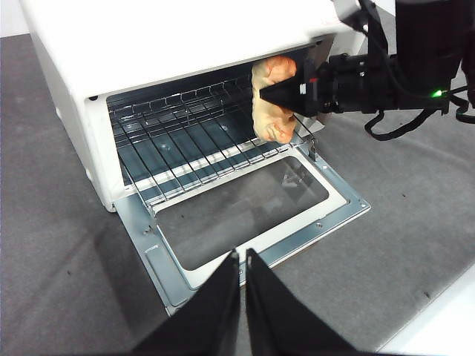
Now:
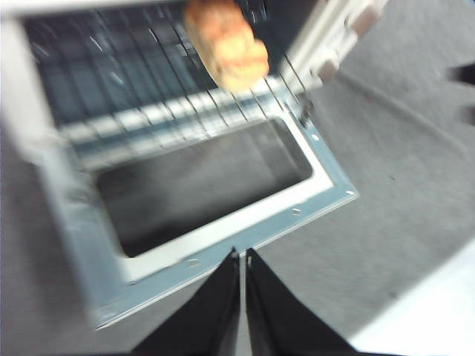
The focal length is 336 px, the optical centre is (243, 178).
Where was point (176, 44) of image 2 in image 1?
[204, 116]
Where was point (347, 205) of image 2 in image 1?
[364, 219]
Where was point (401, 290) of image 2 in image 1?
[433, 289]
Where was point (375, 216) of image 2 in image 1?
[394, 228]
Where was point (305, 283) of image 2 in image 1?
[340, 289]
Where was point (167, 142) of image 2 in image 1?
[206, 187]
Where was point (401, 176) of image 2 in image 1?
[412, 193]
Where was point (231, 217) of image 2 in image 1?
[265, 234]
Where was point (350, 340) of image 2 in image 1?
[392, 336]
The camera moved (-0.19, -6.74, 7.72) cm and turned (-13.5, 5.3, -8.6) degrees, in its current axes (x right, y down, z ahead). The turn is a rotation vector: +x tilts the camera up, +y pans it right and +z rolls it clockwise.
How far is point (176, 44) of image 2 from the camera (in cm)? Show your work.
Same point in image 1: (204, 116)
Lens distortion: small
Corrected for the turn = (204, 116) rotated by (13.5, -5.3, 8.6) degrees = (185, 19)
Disparity in y = 19 - 44 = -25 px
Pixels from centre = 19 - 178 = -159 px
Depth = (focal length * move down - pixels from centre * move ahead) / disparity = (336 * (-6.74) - (-159) * 7.72) / (-25) = (-2264.64 - (-1227.48)) / (-25) = -1037.16 / (-25) = 41.5 cm
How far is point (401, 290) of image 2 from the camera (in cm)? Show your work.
Same point in image 1: (433, 289)
Lens distortion: small
Corrected for the turn = (433, 289) rotated by (13.5, -5.3, 8.6) degrees = (374, 225)
Disparity in y = 225 - 290 = -65 px
Pixels from centre = 225 - 178 = 47 px
Depth = (focal length * move down - pixels from centre * move ahead) / disparity = (336 * (-6.74) - 47 * 7.72) / (-65) = (-2264.64 - 362.84) / (-65) = -2627.48 / (-65) = 40.4 cm
